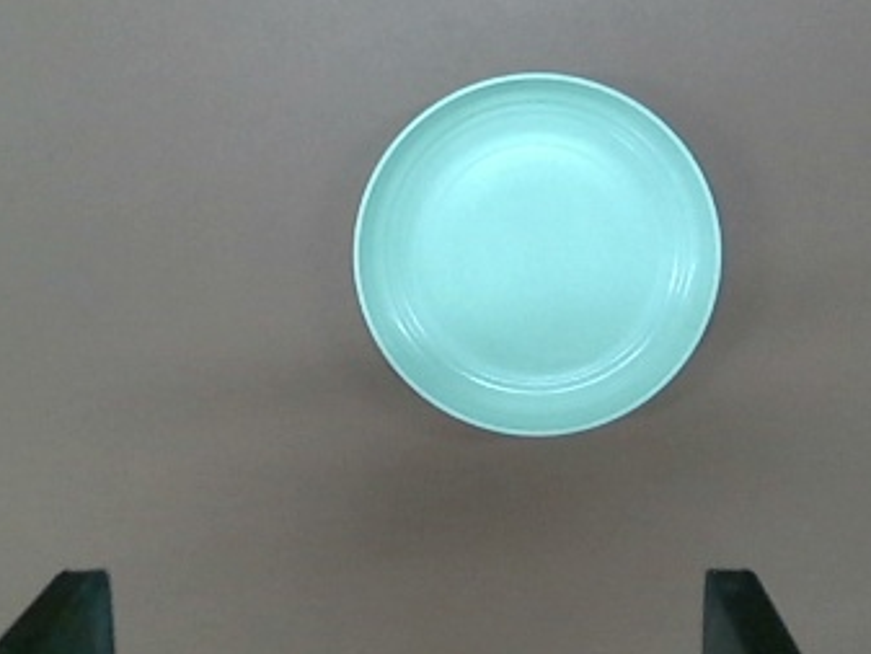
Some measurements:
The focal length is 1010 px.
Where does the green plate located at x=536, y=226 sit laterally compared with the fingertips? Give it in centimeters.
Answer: 4cm to the right.
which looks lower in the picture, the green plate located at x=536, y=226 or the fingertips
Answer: The fingertips.
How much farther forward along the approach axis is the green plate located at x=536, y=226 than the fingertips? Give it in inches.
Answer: 16in.
